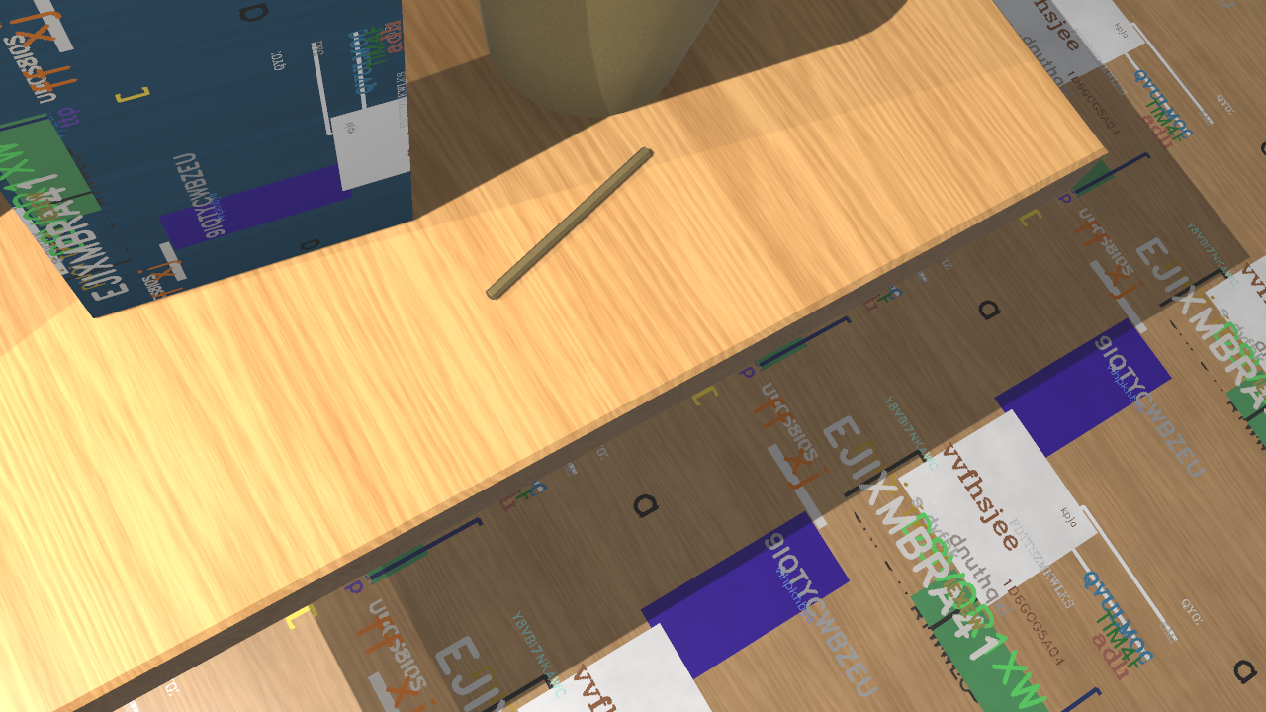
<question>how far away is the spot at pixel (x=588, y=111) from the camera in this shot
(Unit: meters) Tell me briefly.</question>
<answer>The camera is 0.368 meters from the spot at pixel (x=588, y=111).</answer>
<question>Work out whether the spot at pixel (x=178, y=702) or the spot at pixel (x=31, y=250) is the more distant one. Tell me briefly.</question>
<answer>The more distant is the spot at pixel (x=178, y=702).</answer>
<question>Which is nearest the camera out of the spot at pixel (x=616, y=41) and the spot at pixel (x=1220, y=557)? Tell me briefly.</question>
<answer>The spot at pixel (x=616, y=41) is nearer.</answer>
